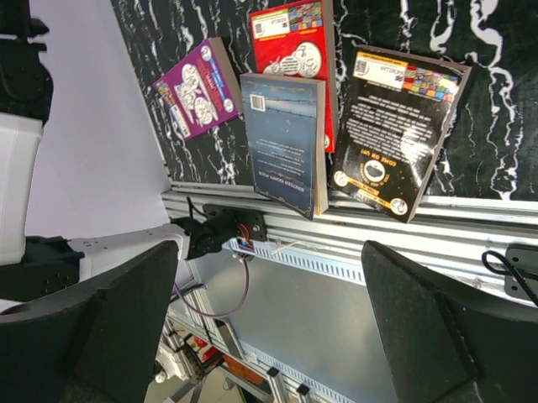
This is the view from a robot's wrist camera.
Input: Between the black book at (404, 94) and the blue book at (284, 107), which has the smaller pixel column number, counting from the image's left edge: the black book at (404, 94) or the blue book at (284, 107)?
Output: the blue book
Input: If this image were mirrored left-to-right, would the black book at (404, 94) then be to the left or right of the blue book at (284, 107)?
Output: left
